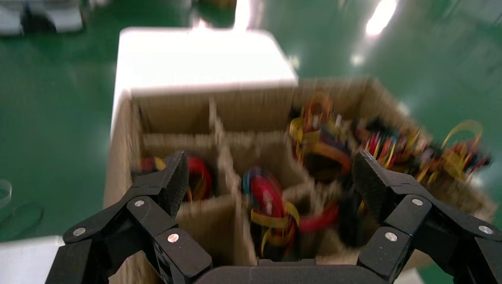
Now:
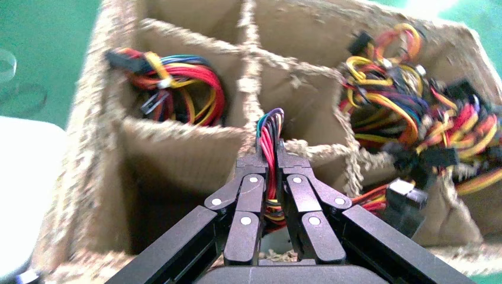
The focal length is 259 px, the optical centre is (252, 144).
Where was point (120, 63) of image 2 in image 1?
[138, 170]
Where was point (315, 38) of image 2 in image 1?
[265, 113]
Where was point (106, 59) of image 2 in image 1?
[129, 171]
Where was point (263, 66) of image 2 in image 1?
[232, 145]
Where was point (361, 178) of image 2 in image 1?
[323, 202]
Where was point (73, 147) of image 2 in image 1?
hidden
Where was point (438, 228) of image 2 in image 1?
hidden
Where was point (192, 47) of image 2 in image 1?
[180, 146]
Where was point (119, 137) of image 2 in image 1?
hidden
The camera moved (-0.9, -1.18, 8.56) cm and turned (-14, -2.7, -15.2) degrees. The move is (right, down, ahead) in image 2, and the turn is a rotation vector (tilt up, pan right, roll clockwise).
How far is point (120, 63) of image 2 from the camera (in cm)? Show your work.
In image 1: (138, 170)
Lens distortion: small
Corrected for the turn = (138, 170) rotated by (14, 2.7, 15.2) degrees = (156, 78)
Disparity in x = 156 - 120 = 36 px
Pixels from centre = 156 - 252 = -96 px
Depth = (focal length × move right - pixels from centre × move ahead) / disparity = (259 × (-0.9) - (-96) × 8.56) / 36 = (-233.1 - (-821.76)) / 36 = 588.66 / 36 = 16.4 cm
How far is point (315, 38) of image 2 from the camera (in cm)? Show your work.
In image 1: (265, 113)
Lens distortion: small
Corrected for the turn = (265, 113) rotated by (14, 2.7, 15.2) degrees = (295, 53)
Disparity in x = 295 - 315 = -20 px
Pixels from centre = 295 - 252 = 43 px
Depth = (focal length × move right - pixels from centre × move ahead) / disparity = (259 × (-0.9) - 43 × 8.56) / (-20) = (-233.1 - 368.08) / (-20) = -601.18 / (-20) = 30.1 cm
